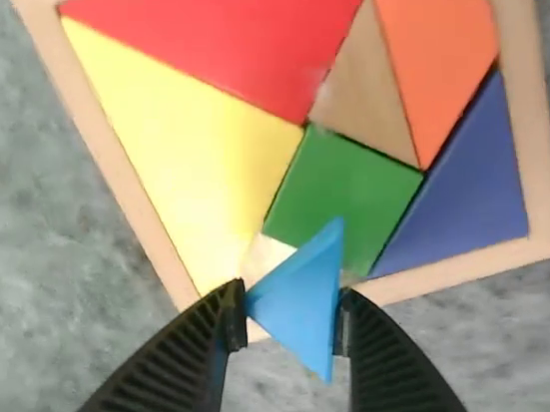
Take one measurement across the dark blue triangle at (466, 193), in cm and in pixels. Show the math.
True span ≈ 3.5 cm
Edges: (428, 171), (527, 228)
Span in pixels = √((527 - 428)² + (228 - 171)²) = 114 px
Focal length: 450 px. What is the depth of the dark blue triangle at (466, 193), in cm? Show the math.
Distance = focal length × true span / span in pixels = 450 × 3.5 / 114 = 13.8 cm
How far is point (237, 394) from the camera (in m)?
0.177
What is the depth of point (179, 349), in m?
0.099
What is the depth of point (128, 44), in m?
0.124
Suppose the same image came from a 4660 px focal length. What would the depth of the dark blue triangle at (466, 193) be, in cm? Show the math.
Distance = focal length × true span / span in pixels = 4660 × 3.5 / 114 = 143.1 cm
